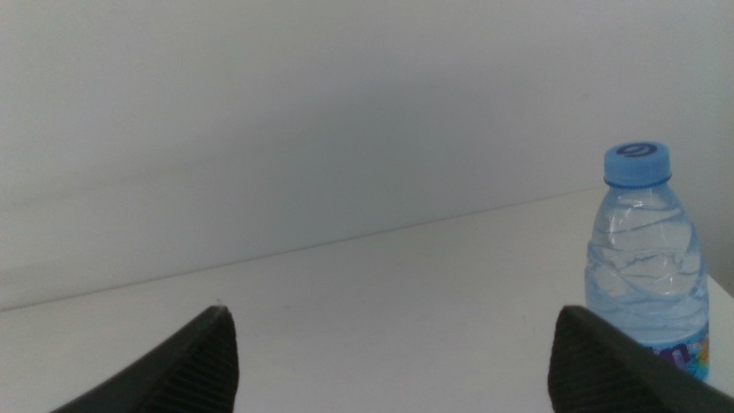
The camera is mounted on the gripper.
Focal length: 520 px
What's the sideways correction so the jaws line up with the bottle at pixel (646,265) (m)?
0.142 m right.
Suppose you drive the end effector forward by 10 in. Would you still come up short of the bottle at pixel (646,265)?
No.
